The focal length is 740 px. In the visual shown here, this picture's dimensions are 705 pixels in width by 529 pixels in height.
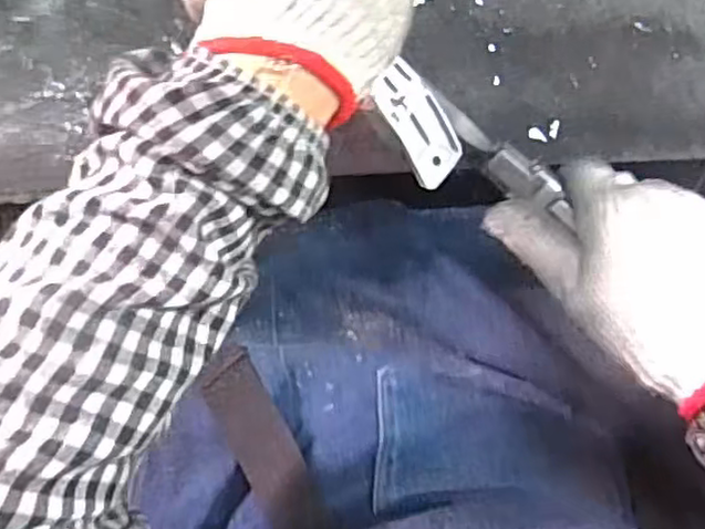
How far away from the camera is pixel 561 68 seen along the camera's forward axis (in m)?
0.409

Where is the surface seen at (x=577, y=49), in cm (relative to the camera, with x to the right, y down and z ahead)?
(13.1, -12.5, 40.6)

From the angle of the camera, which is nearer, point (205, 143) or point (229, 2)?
point (205, 143)

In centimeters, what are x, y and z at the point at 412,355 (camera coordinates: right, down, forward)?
(3.8, 5.1, 45.9)

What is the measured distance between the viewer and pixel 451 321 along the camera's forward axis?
18.06 inches

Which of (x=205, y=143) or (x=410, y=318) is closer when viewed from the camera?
(x=205, y=143)

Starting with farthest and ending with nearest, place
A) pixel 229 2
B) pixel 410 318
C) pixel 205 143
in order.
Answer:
pixel 410 318
pixel 229 2
pixel 205 143

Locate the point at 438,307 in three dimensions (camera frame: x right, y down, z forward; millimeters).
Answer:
(55, 23, 464)

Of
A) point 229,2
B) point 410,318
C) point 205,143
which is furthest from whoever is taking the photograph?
point 410,318

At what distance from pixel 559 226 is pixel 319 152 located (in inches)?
6.18

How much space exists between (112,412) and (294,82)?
13.0 cm

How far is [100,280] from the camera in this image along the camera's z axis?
260mm

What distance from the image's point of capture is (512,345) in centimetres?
43.8

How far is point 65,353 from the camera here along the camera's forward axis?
0.841 feet

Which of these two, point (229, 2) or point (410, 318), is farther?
point (410, 318)

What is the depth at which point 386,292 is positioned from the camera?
1.558 feet

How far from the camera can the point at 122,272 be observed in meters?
0.262

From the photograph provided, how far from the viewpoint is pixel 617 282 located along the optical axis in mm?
353

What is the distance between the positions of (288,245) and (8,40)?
0.202 m

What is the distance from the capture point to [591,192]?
1.198 feet

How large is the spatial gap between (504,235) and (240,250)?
0.156 m

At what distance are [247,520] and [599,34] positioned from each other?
1.082ft

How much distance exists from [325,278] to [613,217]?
0.193 metres
